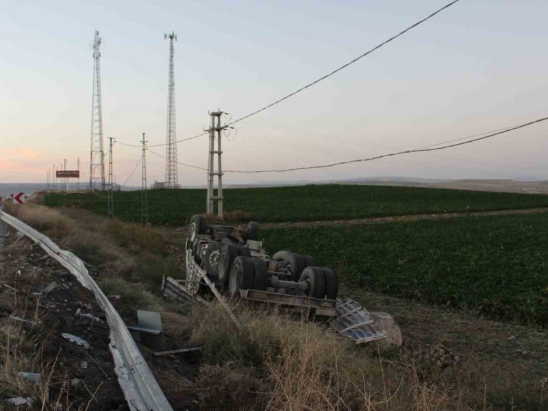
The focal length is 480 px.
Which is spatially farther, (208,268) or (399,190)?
(399,190)

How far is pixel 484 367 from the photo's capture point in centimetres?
701

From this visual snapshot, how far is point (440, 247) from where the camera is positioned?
2025 centimetres

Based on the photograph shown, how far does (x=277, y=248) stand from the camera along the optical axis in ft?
69.7

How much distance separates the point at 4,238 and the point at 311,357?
46.0 feet

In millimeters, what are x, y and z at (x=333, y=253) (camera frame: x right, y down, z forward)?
(2351, 1868, 18818)

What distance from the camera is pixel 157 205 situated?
50.8 metres

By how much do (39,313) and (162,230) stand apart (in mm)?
23988

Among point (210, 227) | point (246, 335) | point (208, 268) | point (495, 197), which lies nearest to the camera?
point (246, 335)

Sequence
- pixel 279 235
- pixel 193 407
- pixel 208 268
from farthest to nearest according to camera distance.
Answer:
pixel 279 235
pixel 208 268
pixel 193 407

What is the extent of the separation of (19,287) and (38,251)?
5.01 m

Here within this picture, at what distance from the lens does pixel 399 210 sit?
43996 millimetres

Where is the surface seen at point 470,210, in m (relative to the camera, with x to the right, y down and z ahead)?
(19.56, 0.52, 47.68)

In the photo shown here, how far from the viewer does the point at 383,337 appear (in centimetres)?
761

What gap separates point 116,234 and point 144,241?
1468 millimetres

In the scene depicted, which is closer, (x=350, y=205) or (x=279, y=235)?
(x=279, y=235)

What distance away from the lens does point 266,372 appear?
539cm

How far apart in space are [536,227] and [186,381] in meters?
29.5

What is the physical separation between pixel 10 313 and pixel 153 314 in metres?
1.77

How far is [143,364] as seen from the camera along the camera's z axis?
14.1 ft

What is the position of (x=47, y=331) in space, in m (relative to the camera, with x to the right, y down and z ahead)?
(-2.53, 1.41, 5.41)

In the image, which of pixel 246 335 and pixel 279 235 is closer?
pixel 246 335

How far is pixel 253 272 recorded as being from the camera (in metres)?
8.77
